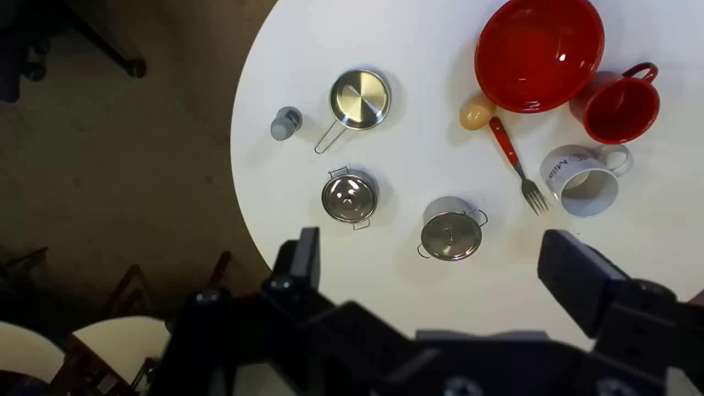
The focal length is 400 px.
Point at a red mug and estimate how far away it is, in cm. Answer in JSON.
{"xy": [614, 106], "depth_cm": 58.7}
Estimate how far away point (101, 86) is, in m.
1.571
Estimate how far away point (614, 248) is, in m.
0.713
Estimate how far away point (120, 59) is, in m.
1.425
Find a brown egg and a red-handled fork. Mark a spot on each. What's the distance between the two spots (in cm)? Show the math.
Brown egg: pixel (477, 112), depth ≈ 58.9 cm
Red-handled fork: pixel (505, 142), depth ≈ 62.4 cm
Difference across the image ≈ 6.7 cm
Depth difference = 62.4 - 58.9 = 3.5 cm
Distance = √(difference across the image² + depth difference²) = √(6.7² + 3.5²) = 7.6 cm
